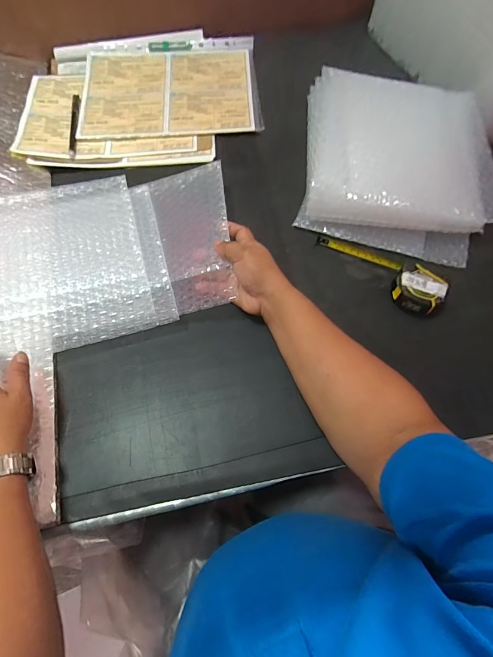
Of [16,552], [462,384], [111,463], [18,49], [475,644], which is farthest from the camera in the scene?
[18,49]

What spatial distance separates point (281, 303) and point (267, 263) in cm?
5.2

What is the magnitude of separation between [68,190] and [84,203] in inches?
1.47

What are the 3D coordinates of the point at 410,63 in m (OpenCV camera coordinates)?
(0.285, -0.464, 0.656)

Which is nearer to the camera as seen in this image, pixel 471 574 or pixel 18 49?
pixel 471 574

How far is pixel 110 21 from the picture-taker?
0.669 m

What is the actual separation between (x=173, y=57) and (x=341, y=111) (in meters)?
0.368

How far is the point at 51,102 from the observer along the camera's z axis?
61.4 centimetres

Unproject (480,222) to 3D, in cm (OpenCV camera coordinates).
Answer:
(29.2, -13.1, 46.1)

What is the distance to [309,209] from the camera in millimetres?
481

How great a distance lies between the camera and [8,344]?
0.398 metres

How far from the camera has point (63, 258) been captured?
45.1 centimetres

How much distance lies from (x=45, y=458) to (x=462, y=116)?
71.7cm

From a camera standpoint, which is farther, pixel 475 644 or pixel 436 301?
pixel 436 301

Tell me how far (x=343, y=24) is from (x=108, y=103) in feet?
1.594

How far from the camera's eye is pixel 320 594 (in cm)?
22.8

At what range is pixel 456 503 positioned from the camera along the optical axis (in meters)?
0.242

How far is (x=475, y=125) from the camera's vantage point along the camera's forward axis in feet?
1.754

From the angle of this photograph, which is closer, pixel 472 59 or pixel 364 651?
pixel 364 651

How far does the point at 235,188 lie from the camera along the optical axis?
0.556 meters

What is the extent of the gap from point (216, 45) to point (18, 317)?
619 mm

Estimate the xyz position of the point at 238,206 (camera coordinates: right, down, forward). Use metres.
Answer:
(-0.015, -0.183, 0.539)

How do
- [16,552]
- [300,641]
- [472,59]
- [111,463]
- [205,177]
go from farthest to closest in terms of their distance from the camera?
[472,59], [205,177], [111,463], [16,552], [300,641]
